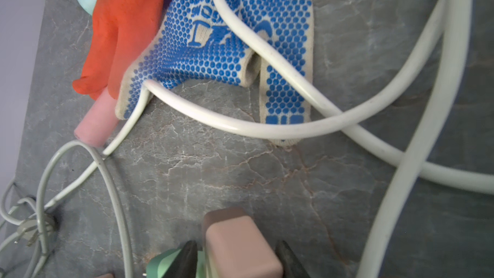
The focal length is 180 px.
**To approach the pink plug from its side facing away from the gripper, should you come in from the left or right, in the camera's view?**
left

**Scanning the photo bottom row first and moving up, which gets encountered earlier, the pink plug or the smooth orange glove?**
the pink plug

